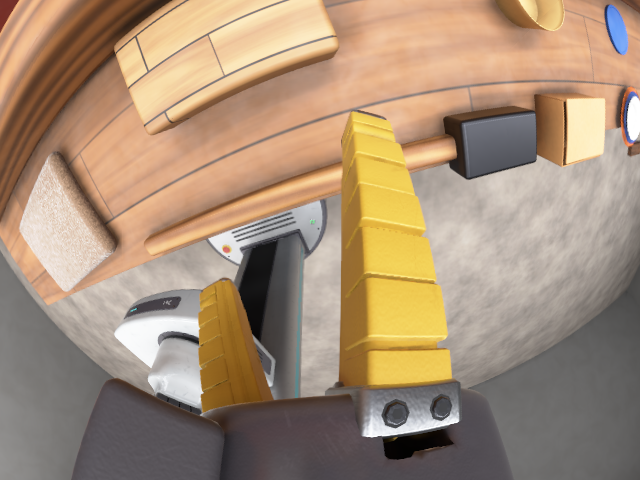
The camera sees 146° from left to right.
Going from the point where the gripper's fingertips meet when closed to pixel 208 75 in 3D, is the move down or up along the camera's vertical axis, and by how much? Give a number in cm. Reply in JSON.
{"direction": "up", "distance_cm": 16.4}

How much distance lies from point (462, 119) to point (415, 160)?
7.6 cm

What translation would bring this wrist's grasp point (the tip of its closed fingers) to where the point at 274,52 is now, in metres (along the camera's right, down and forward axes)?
(-0.045, -0.177, 0.039)

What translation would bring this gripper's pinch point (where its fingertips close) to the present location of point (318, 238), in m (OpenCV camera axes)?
(-0.010, -0.016, 0.933)

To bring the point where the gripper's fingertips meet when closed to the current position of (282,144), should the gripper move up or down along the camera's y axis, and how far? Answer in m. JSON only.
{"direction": "up", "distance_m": 0.124}

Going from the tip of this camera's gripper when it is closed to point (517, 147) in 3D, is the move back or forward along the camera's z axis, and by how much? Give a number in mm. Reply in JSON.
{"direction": "forward", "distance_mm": 93}

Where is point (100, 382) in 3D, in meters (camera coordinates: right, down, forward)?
(-3.455, 2.243, 2.424)

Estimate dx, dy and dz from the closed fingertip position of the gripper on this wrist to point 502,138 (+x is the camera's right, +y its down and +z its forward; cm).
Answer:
(21.5, -13.1, 8.9)

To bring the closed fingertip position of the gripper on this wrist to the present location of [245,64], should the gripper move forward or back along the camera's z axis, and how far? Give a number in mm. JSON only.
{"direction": "forward", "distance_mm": 43}

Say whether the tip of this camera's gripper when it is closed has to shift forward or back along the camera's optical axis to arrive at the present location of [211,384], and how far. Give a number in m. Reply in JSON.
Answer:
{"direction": "back", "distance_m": 0.060}

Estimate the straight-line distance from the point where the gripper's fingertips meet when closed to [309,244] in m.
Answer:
0.95

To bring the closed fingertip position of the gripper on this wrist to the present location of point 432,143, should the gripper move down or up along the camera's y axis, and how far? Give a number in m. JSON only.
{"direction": "up", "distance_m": 0.122}

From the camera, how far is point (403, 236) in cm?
5.3

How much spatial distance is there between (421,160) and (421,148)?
0.048 ft

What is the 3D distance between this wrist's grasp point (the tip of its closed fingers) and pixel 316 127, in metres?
0.20

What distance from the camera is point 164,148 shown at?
276 mm

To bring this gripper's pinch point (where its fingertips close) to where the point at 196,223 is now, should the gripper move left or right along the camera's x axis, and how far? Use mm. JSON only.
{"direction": "left", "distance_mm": 168}

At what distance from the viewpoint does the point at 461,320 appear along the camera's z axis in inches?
73.16

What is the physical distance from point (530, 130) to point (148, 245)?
55.9cm

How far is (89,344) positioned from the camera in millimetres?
2186
